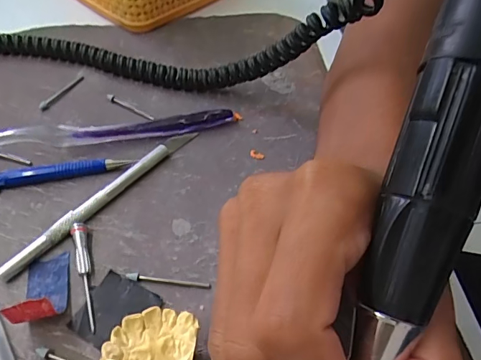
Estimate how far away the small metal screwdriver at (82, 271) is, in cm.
21.7
